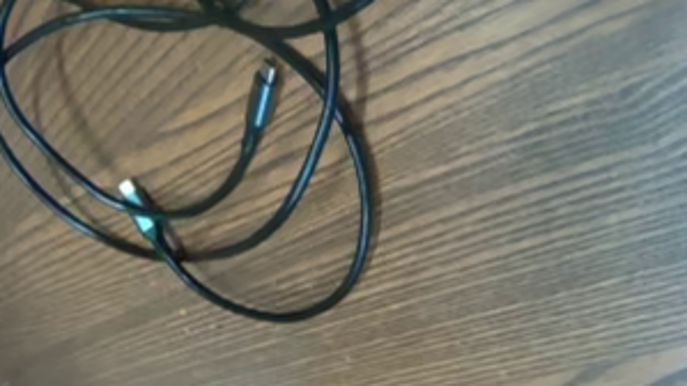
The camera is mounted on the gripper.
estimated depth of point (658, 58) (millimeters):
226
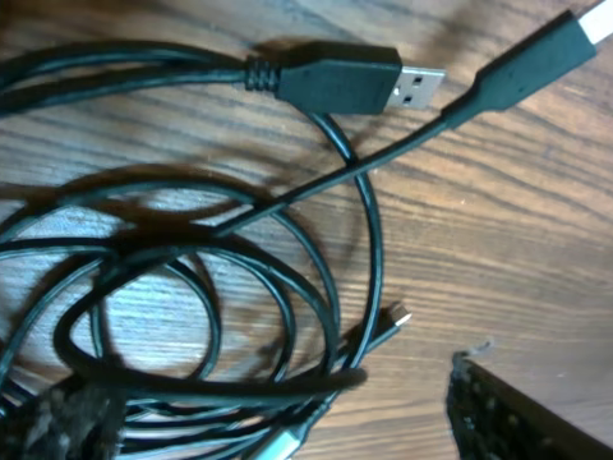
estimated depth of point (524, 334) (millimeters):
218
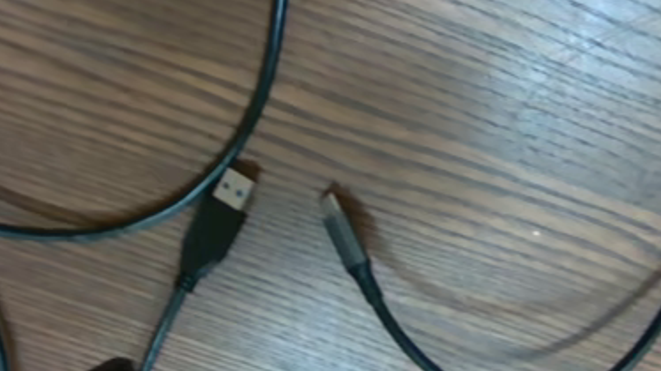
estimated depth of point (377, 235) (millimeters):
223
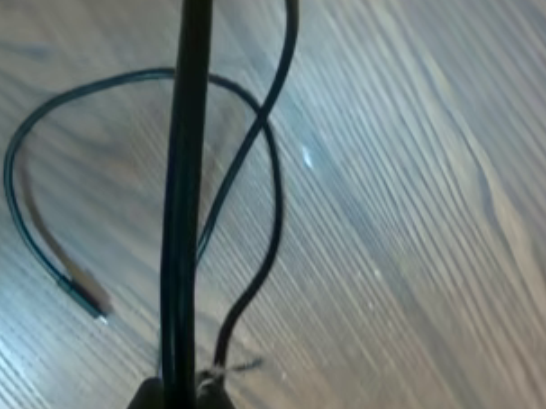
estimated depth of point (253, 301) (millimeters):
335
